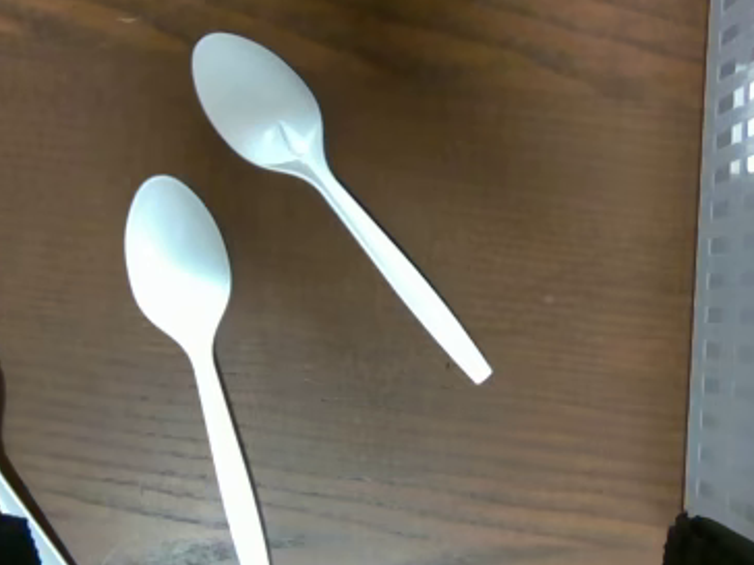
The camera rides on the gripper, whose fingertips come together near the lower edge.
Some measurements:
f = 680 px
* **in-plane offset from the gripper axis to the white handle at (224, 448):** 1.7 inches to the left, 3.4 inches down.
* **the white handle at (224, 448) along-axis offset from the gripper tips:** 5.4 inches.
